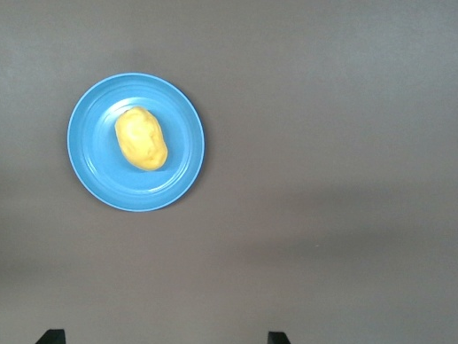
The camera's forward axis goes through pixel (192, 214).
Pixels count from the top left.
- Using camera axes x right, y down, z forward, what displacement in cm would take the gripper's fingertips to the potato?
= [-6.2, -17.4, 29.7]
